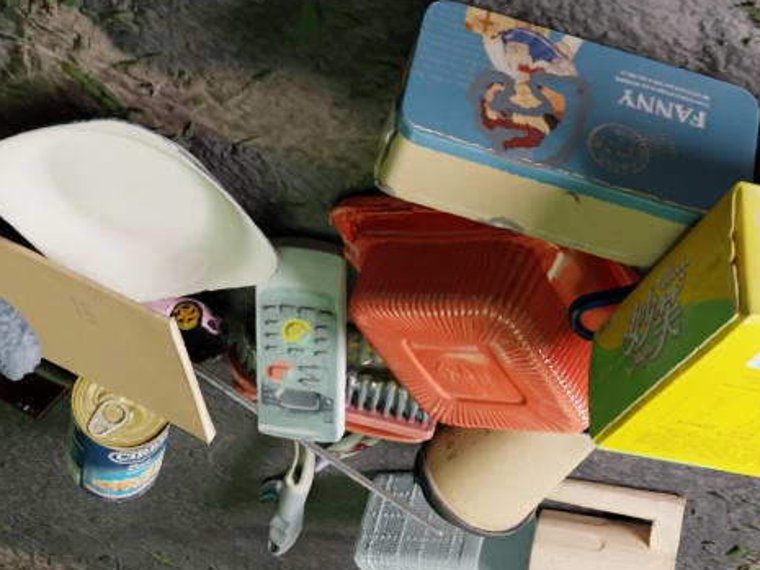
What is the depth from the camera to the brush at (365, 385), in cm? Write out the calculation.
Opposite edges: (225, 350), (435, 425)
True size across the view ≈ 14.8 cm
Size in pixels = √((435 − 225)² + (425 − 350)²) = 223 px
Focal length ≈ 1500 px
Distance = focal length × true size ÷ size in pixels = 1500 × 14.8 ÷ 223 = 99.6 cm
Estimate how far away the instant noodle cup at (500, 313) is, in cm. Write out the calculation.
Opposite edges: (340, 200), (630, 285)
True size across the view ≈ 17.2 cm
Size in pixels = √((630 − 340)² + (285 − 200)²) = 302 px
Distance = focal length × true size ÷ size in pixels = 1500 × 17.2 ÷ 302 = 85.4 cm
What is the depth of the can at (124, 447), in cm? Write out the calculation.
Opposite edges: (101, 386), (101, 498)
True size across the view ≈ 8.5 cm
Size in pixels = 498 − 386 = 112 px
Distance = focal length × true size ÷ size in pixels = 1500 × 8.5 ÷ 112 = 113.8 cm
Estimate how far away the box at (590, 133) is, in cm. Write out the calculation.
Opposite edges: (405, 77), (752, 176)
True size across the view ≈ 17.2 cm
Size in pixels = √((752 − 405)² + (176 − 77)²) = 361 px
Distance = focal length × true size ÷ size in pixels = 1500 × 17.2 ÷ 361 = 71.5 cm
